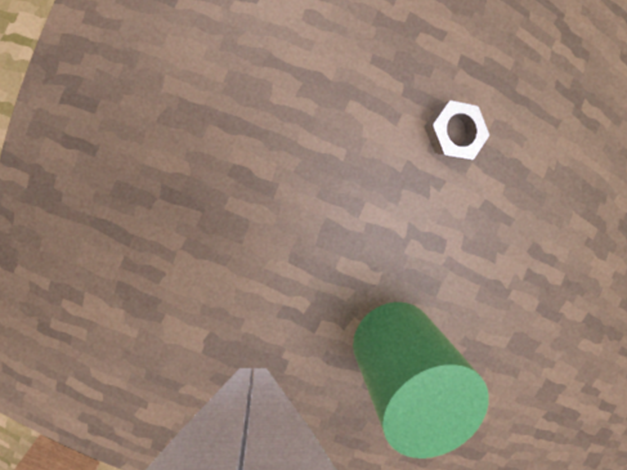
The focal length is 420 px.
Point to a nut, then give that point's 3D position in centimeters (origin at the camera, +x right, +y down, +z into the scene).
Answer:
[470, 126], at (9.7, -6.8, 24.6)

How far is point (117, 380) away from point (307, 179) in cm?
19.1

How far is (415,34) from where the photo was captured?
9.47 inches

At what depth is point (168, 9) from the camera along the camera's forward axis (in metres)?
0.225

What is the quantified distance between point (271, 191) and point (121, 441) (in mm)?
221

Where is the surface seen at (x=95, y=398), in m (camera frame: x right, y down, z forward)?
(-0.159, 0.119, 0.266)

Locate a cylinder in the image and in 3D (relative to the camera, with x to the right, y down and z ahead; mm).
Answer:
[417, 381], at (49, 67, 185)

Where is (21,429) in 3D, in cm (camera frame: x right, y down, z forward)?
(-107.4, 70.3, 118.2)

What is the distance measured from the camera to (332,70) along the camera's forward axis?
0.241 metres

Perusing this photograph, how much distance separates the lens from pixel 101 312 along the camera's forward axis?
255 mm

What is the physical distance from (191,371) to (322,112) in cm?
18.8

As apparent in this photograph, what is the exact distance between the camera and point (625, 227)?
27.9 cm

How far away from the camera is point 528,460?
31.3 centimetres

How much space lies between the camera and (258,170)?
248mm

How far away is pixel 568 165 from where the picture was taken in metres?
0.265
